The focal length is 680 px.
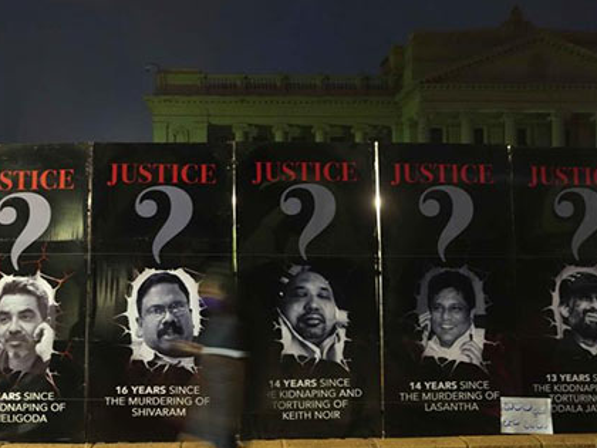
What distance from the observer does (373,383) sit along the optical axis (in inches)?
232

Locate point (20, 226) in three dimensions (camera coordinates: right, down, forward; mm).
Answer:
(-2433, 24, 5877)

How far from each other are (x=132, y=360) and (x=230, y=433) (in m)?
1.53

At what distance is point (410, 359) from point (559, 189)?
6.76ft

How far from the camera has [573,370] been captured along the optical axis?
20.1 ft

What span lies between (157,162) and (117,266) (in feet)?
3.18

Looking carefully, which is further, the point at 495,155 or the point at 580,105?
the point at 580,105

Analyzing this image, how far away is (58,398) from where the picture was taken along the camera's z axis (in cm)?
566

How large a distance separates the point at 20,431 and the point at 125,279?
157cm

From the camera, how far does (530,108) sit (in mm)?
62212

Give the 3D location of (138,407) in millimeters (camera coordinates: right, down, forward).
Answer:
(-1355, 1553, 5658)

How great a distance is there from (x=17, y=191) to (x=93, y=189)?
0.68 m

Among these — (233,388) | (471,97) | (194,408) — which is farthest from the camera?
(471,97)

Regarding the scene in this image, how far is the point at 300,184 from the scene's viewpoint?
605 centimetres

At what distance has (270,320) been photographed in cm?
587

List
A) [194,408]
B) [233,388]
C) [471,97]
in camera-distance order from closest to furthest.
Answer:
[233,388], [194,408], [471,97]

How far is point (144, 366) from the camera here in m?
5.73

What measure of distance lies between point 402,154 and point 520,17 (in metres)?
64.2

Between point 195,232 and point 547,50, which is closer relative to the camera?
point 195,232

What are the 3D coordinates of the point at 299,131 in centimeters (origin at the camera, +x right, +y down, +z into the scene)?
(2, -926, 6962)

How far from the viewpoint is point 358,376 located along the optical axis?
5887 mm

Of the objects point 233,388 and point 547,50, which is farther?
point 547,50

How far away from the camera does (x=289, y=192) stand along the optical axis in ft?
19.8
